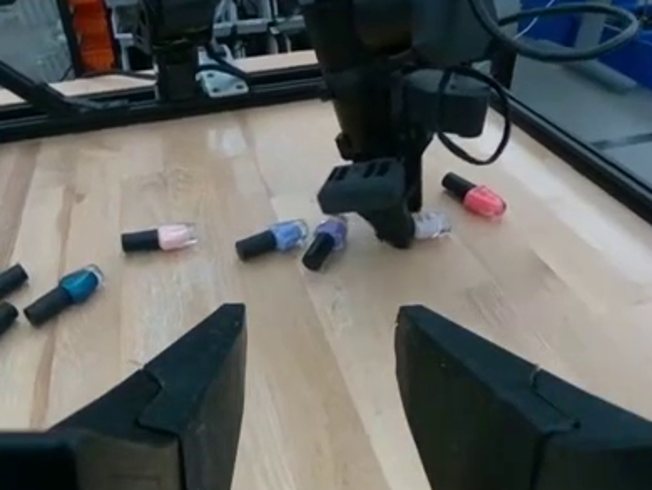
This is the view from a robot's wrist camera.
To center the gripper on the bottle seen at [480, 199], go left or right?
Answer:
Right
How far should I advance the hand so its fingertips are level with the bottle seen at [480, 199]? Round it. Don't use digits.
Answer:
Thirty-six centimetres
